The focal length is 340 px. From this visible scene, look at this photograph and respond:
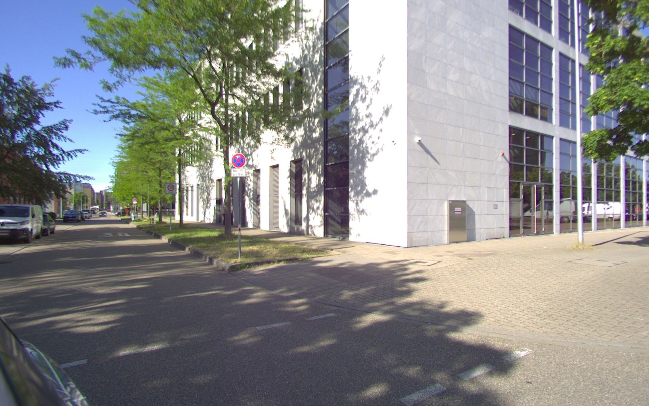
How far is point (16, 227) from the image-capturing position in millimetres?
15867

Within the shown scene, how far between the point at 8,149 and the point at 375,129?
2596 cm

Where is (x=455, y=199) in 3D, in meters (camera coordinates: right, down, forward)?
(5.52, -0.09, 13.66)

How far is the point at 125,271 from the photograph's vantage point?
28.5ft

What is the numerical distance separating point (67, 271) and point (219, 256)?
390 centimetres

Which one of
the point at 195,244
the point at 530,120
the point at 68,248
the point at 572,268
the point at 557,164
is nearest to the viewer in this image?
the point at 572,268

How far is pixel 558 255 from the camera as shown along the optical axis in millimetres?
9337

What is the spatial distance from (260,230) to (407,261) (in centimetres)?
1619

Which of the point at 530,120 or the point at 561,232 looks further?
the point at 561,232

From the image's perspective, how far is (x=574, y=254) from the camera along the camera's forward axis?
381 inches

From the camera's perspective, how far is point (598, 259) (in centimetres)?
876

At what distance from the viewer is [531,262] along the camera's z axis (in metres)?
8.42

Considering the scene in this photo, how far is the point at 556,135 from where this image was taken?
18.7 metres

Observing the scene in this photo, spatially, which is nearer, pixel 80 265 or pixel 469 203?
pixel 80 265

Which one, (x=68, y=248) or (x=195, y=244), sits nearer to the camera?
(x=195, y=244)

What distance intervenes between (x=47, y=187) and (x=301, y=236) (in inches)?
781

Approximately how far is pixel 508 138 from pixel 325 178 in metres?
8.85

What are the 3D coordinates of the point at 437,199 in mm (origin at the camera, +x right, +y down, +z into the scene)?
(4589, -96, 13088)

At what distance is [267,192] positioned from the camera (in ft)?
74.6

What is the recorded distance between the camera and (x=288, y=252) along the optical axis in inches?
443

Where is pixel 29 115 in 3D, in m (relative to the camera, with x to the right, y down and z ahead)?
(-20.48, -5.93, 23.82)

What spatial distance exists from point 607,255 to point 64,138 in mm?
33714

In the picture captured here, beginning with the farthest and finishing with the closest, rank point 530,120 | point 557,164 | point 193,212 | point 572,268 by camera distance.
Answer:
point 193,212 > point 557,164 > point 530,120 > point 572,268
